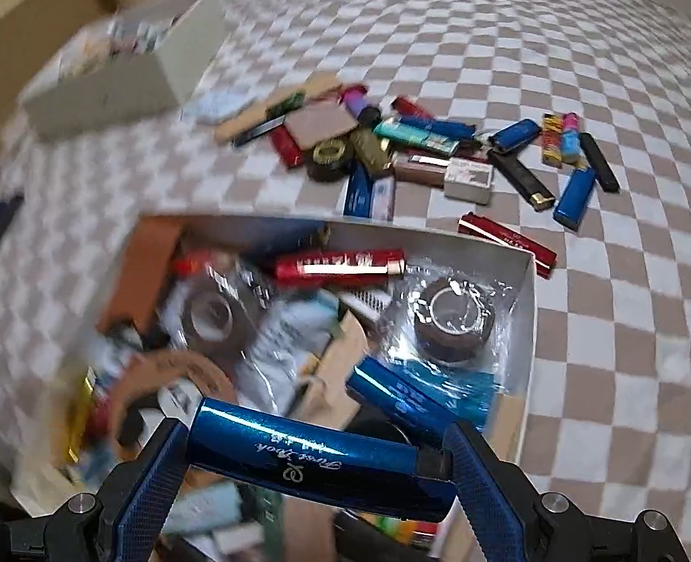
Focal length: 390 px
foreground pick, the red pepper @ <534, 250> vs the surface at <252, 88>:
No red pepper visible
